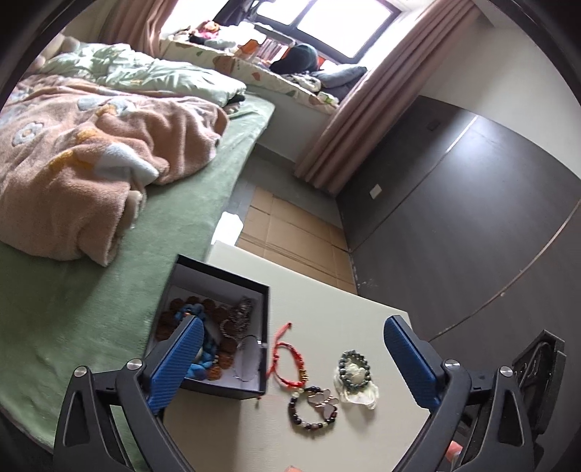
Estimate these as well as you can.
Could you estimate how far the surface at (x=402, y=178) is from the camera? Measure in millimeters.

around 1160 mm

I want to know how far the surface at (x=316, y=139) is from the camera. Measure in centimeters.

around 146.2 cm

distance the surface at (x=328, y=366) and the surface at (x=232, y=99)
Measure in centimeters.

around 89.1 cm

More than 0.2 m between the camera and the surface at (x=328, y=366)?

yep

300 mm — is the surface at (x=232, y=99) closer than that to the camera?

nope

